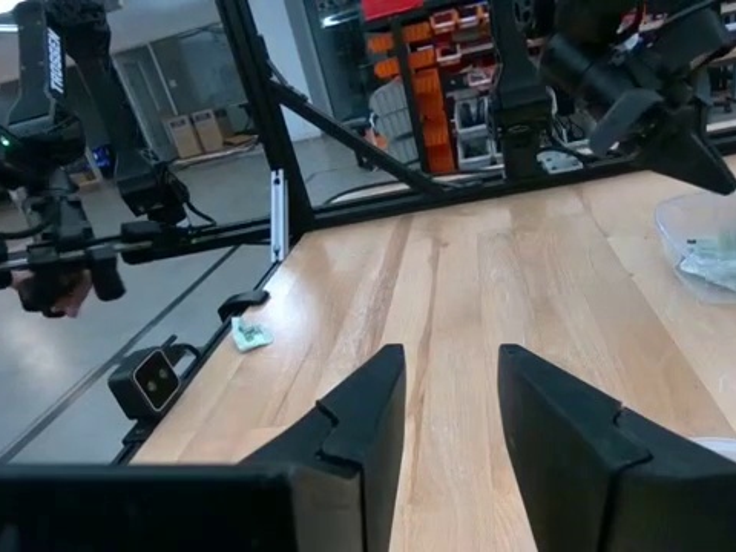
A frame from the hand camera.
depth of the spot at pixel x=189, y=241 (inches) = 34.2
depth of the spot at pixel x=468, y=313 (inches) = 18.0
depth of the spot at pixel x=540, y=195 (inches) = 27.1
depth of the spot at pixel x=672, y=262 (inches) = 17.3
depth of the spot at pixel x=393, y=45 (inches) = 89.0
